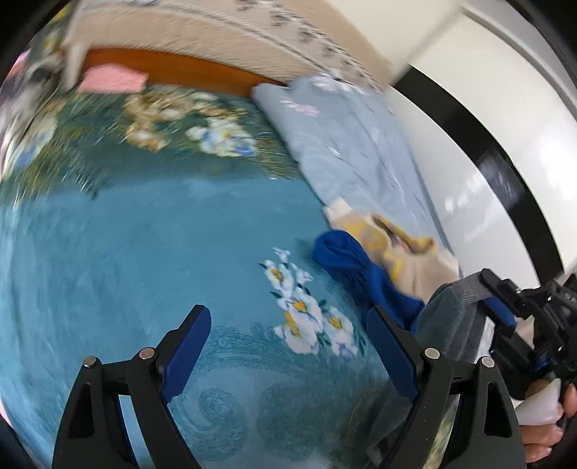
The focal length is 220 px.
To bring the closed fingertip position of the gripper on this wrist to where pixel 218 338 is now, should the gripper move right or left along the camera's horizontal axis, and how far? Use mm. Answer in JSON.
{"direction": "left", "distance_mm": 86}

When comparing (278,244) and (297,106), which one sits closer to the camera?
(278,244)

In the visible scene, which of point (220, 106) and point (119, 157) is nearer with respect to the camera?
point (119, 157)

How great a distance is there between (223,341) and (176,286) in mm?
92

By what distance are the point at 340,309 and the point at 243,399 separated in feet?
0.80

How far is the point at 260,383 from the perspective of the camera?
241 mm

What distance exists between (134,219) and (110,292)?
0.393 ft

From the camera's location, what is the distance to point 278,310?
1.071 feet

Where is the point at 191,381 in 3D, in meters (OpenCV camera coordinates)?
(-0.108, 0.150, 0.197)

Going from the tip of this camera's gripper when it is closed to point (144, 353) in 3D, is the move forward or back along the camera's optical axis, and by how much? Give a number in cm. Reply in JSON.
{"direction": "back", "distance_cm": 6.5}

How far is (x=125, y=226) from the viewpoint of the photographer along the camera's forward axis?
0.25m

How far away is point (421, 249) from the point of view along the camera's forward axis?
50.2cm

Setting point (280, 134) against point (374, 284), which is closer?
point (374, 284)

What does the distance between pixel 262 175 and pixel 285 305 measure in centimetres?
32.3

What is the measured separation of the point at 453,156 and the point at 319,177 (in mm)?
1317

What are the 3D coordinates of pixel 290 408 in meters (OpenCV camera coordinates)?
(0.004, 0.210, 0.235)

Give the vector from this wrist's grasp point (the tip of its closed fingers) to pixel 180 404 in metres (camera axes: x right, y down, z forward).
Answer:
(-0.115, 0.134, 0.042)

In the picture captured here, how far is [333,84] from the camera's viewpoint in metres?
0.73

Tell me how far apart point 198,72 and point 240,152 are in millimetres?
448

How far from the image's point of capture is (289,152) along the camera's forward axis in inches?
26.41

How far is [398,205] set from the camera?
28.20 inches

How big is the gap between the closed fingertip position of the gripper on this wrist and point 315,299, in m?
0.26

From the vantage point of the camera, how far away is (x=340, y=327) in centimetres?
36.9

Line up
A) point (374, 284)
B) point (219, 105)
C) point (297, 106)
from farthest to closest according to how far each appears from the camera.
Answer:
point (297, 106), point (219, 105), point (374, 284)

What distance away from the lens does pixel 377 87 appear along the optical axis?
1092 millimetres

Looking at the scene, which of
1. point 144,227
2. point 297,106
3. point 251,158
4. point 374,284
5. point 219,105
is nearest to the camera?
point 144,227

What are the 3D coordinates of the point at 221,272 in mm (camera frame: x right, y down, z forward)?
(-97, 35, 311)
